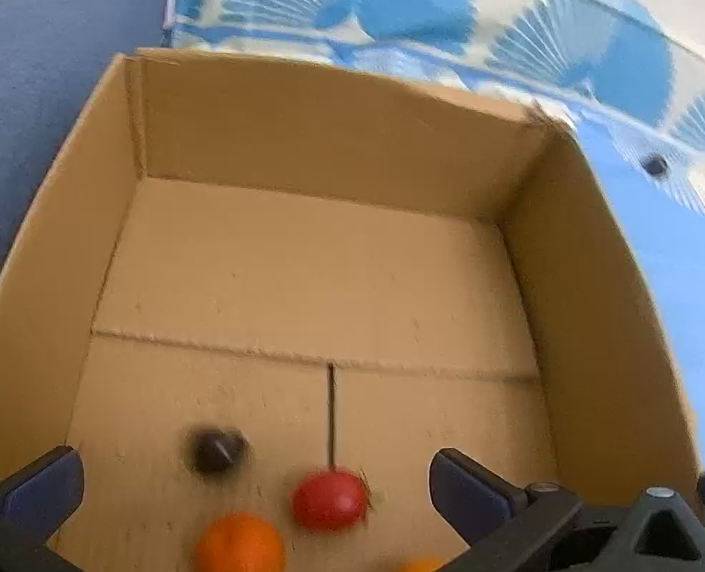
Between point <64, 11> and point <79, 287>, what's the distance in inches? A rough figure will do. -> 8
Point <256, 409> is how far from point <124, 280> in inches? A rough figure will do. -> 4
Quick one: point <124, 280> or point <157, 555>, which is farther out from the camera? -> point <124, 280>
Compare point <167, 322> with point <79, 287>: which one is closer to the camera? -> point <79, 287>
Which sits further from the lens, point <633, 84> or point <256, 409>? -> point <633, 84>
How far apart, point to point, are point <167, 322> and point <157, 555> in inches? A rough figure will do. -> 5
